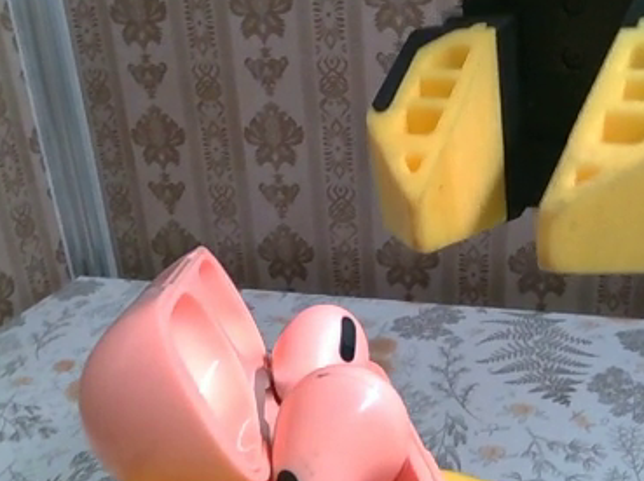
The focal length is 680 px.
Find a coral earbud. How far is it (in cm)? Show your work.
Pixel: (344, 434)
Opposite edges: (273, 442), (412, 442)
Size in the image = 412 - 273 = 139 px
Physical size ≈ 1.5 cm
Distance from the camera = focal length · physical size / size in the image = 680 · 1.5 / 139 = 7.3 cm
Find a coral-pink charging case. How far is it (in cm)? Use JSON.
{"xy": [173, 396], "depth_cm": 6.0}
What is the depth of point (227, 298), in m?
0.092
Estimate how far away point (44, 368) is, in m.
0.619
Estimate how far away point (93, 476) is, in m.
0.470
